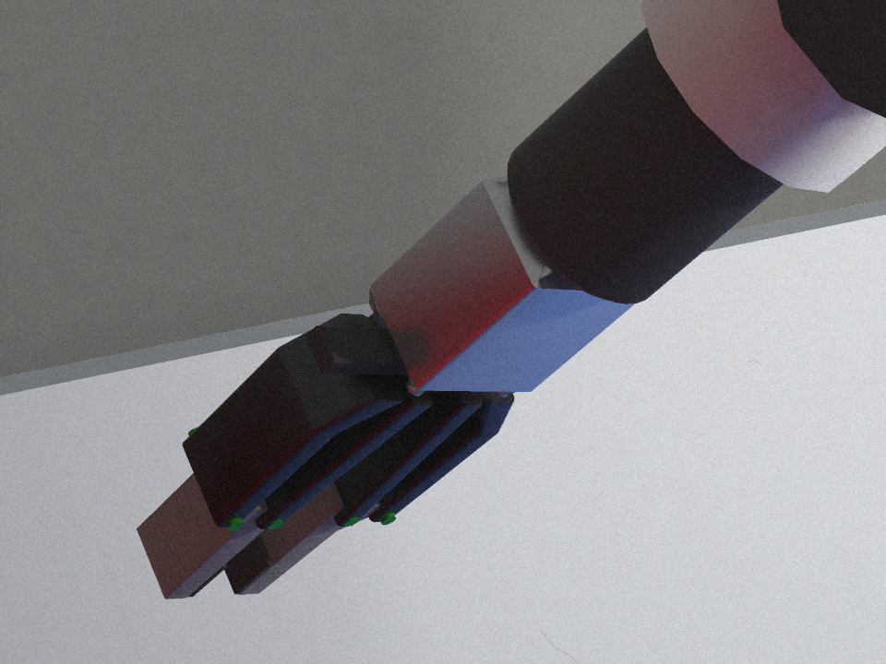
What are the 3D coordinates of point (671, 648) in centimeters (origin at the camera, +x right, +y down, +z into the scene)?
(10.2, 14.2, 127.5)

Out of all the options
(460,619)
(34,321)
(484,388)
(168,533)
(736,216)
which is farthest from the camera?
(34,321)

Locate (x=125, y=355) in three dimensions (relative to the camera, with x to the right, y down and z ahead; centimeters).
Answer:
(-12.6, 0.9, 112.7)

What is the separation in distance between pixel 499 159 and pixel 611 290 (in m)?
2.35

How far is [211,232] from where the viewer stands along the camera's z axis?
2967 millimetres

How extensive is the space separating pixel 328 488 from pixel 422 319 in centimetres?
8.7

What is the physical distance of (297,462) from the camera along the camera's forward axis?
0.75 m

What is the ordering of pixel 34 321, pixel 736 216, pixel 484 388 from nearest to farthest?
pixel 736 216 < pixel 484 388 < pixel 34 321

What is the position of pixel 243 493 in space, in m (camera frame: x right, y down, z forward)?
(-0.053, 0.043, 0.761)

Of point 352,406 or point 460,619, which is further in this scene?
point 460,619

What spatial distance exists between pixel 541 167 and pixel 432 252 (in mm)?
43

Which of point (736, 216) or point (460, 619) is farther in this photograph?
point (460, 619)

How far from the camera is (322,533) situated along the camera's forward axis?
81.0 cm

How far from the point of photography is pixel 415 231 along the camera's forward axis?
3.04m

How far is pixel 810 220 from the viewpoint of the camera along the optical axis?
1262mm

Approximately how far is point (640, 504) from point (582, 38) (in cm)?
183.7

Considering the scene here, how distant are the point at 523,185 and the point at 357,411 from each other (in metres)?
0.08

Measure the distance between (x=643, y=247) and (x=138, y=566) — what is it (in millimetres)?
484

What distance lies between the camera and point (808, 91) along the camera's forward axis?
0.65m

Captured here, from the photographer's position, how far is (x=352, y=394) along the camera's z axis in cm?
74.0

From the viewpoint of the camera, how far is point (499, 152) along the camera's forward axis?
304.7 centimetres

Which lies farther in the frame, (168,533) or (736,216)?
(168,533)

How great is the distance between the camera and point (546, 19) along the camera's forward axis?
3.02 metres
